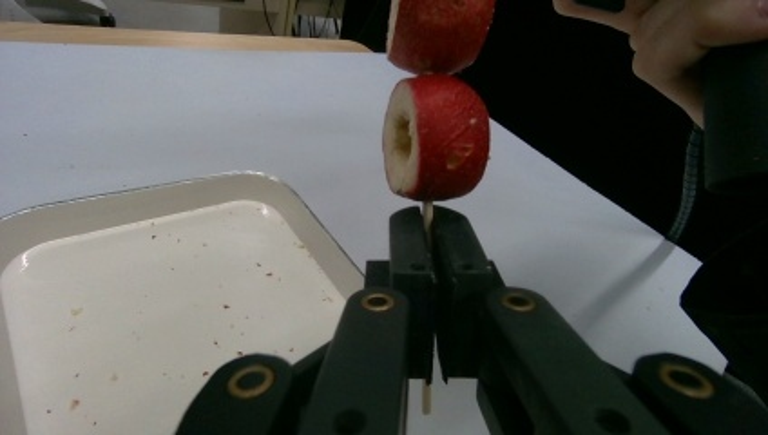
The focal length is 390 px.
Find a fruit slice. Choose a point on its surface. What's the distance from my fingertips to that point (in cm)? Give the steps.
Where the fingertips would meet: pixel (417, 243), depth: about 11.4 cm
Fruit slice: pixel (435, 120), depth: about 8.2 cm
Forward = object depth - fingertip depth = 8.2 - 11.4 = -3.2 cm
Right of the fingertips: about 0.1 cm
Down from the fingertips: about -2.8 cm
Straight-line distance = sqrt(forward^2 + right^2 + down^2) = sqrt((-3.2)^2 + 0.1^2 + (-2.8)^2) = 4.3 cm
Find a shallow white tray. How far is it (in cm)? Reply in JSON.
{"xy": [167, 278], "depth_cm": 19.4}
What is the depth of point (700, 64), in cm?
11.7
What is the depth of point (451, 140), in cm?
8.2
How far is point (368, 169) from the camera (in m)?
0.325
